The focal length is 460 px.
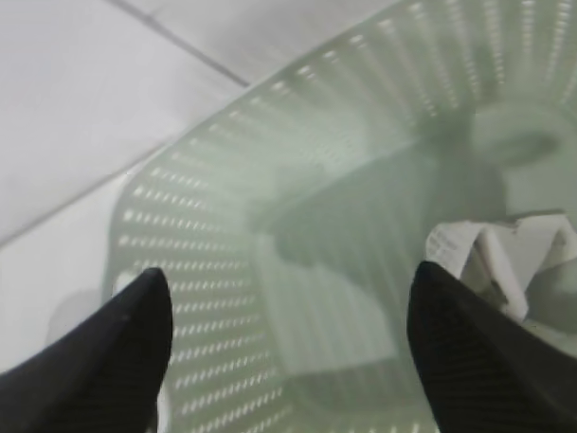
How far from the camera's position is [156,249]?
216 mm

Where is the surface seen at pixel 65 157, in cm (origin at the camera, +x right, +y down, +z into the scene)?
(-14.7, -3.9, 31.1)

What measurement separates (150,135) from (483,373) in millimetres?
266

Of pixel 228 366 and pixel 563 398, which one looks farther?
pixel 228 366

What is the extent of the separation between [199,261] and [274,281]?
4.7 cm

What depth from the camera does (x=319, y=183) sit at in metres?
0.248

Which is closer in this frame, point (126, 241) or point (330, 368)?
point (126, 241)

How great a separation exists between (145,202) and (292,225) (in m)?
0.081

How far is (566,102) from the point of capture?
18.8 cm

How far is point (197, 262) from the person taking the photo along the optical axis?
23.3cm

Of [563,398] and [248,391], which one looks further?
[248,391]

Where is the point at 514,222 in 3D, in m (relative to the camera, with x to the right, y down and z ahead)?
(0.099, 0.002, 0.204)

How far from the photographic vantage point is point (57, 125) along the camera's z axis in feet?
0.913

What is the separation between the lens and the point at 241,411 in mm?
214

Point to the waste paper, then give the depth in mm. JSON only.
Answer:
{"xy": [506, 252], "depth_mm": 178}

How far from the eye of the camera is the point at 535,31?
0.170 metres

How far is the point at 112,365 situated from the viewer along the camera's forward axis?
3.44 inches

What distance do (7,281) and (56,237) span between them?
0.241ft
